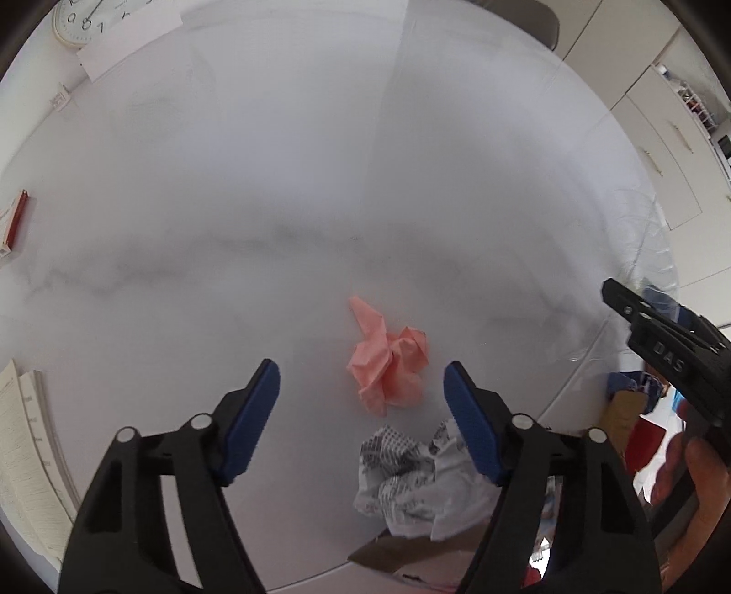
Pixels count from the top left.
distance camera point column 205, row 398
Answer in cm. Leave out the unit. 12.7
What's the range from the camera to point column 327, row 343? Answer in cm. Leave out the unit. 14.0
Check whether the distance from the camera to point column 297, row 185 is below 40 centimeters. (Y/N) Y
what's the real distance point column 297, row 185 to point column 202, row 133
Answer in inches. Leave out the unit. 3.9
